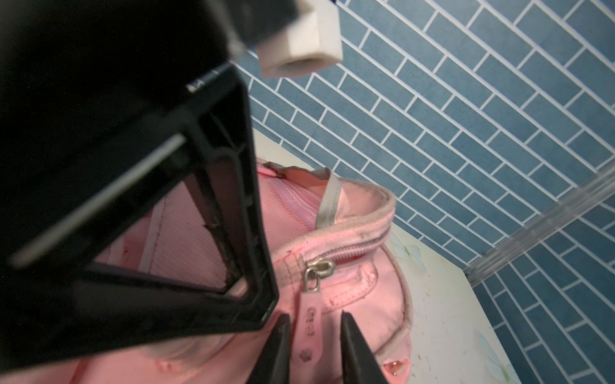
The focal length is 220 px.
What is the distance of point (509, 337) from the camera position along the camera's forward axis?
0.489 m

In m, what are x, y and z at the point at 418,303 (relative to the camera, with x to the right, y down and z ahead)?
(0.188, 0.172, 0.387)

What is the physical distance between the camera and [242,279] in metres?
0.081

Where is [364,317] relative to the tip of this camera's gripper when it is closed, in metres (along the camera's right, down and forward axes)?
(0.025, 0.002, 0.009)

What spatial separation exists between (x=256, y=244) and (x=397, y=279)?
0.099m

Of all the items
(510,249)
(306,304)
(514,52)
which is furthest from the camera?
(510,249)

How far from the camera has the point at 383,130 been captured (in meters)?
0.519

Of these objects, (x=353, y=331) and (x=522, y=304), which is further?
(x=522, y=304)

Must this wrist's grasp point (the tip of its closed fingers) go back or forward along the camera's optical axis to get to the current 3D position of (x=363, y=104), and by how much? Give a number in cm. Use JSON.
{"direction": "forward", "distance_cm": 40.8}

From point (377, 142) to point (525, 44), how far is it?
30.4cm

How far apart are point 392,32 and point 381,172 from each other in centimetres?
28.2

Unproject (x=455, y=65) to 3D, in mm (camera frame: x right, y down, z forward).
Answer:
(288, -258, 439)

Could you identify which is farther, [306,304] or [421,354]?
[421,354]

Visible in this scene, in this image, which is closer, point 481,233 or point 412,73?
point 412,73

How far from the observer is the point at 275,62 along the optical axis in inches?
3.46

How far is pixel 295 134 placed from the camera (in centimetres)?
56.6

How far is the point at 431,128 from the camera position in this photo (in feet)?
1.627

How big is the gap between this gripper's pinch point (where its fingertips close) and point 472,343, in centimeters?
45.2

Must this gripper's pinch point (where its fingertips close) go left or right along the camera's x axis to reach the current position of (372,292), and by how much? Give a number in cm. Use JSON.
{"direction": "right", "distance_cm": 3.3}

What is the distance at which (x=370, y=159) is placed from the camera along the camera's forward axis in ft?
1.824

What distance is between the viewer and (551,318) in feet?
1.449

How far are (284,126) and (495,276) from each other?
0.681 m

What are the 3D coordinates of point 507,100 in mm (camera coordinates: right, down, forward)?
(401, -197, 447)

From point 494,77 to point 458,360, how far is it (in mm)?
496

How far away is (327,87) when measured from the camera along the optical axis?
1.647 ft

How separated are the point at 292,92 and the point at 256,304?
526mm

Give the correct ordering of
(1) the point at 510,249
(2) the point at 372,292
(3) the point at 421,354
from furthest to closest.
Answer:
(1) the point at 510,249 > (3) the point at 421,354 > (2) the point at 372,292
